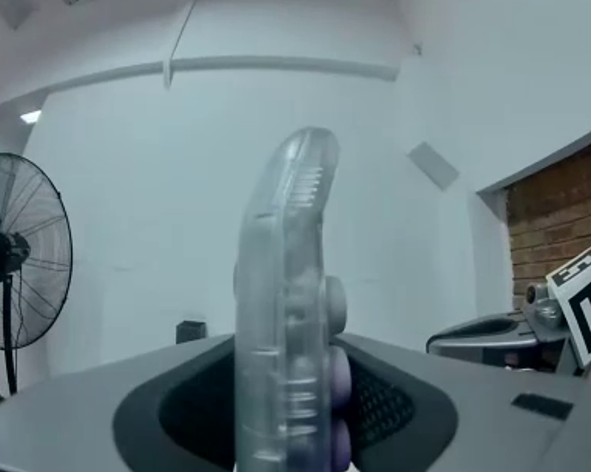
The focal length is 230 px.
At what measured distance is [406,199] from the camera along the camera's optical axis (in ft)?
3.389

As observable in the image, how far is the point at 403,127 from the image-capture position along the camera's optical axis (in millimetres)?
1082

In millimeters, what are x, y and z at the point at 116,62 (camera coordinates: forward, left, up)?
(986, 1099, 1067)

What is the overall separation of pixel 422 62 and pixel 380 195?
82.4cm

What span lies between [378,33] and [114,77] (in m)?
1.697

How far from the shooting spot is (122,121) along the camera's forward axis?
99.1cm

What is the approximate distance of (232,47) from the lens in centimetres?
104.1

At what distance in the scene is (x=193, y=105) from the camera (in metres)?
1.030

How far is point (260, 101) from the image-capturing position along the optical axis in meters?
1.058

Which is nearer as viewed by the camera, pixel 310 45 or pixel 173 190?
pixel 173 190

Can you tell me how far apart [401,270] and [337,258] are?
0.982 feet

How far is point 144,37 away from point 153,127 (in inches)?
30.15

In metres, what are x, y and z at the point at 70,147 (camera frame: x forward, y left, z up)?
(0.949, 1.294, 0.497)

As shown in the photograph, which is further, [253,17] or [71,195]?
[253,17]

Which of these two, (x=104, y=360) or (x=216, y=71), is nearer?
(x=104, y=360)

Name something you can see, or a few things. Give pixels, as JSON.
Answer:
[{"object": "calculator", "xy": [286, 340]}]

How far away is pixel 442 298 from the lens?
971 mm

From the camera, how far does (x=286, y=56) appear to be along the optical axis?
1047mm
